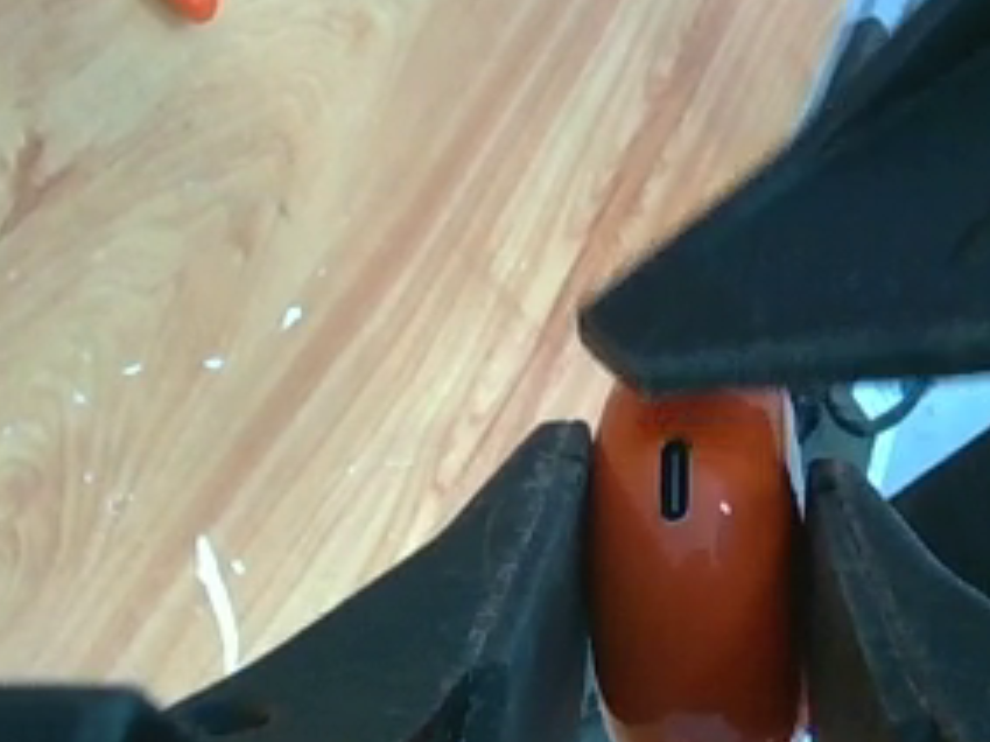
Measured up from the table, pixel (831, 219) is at 19.8cm.
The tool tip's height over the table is 17.3cm.
